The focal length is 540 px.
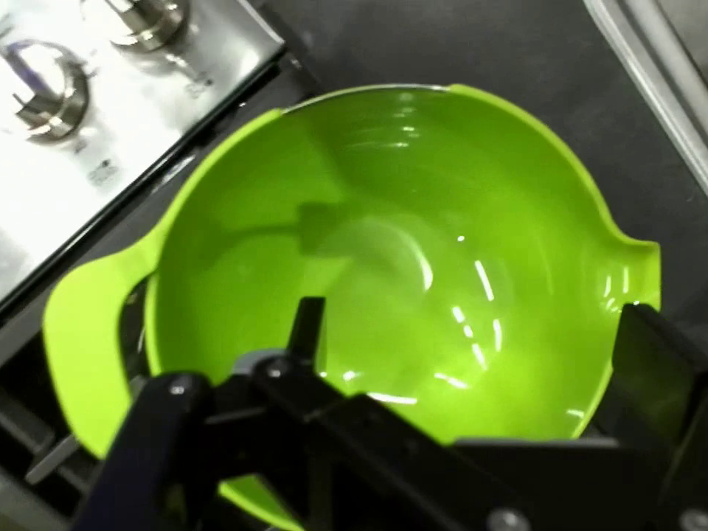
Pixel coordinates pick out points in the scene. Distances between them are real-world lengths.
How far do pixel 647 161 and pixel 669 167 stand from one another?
0.019 m

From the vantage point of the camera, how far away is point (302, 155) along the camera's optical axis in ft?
0.727

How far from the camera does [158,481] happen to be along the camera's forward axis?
0.084 m

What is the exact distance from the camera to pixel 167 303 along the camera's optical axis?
21.9 centimetres

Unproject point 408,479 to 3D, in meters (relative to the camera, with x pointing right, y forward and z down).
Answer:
(0.008, 0.078, 0.031)

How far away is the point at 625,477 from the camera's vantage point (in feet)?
0.284

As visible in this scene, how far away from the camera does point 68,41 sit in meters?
0.293

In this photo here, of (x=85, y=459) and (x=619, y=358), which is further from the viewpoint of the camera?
(x=85, y=459)

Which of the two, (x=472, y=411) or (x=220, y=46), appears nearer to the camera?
(x=472, y=411)

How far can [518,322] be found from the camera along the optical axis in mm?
262

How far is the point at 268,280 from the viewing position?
0.856 ft

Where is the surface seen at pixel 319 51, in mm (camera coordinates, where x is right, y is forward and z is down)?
(-23, 370, -146)

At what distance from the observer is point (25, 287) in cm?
31.2

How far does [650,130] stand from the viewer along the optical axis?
1.336ft

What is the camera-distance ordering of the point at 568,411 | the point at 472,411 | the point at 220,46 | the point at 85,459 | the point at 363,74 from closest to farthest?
the point at 568,411 < the point at 472,411 < the point at 220,46 < the point at 85,459 < the point at 363,74

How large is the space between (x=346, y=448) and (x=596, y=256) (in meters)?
0.177

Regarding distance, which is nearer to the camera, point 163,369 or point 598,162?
point 163,369

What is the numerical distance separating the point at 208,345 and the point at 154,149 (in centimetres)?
12.3

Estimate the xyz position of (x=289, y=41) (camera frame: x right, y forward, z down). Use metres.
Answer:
(-0.043, 0.366, -0.151)

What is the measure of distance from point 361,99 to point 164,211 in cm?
14.8

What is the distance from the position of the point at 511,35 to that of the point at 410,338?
0.788 feet

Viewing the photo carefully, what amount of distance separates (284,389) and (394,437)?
0.098 ft

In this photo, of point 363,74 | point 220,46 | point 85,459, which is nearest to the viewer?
point 220,46
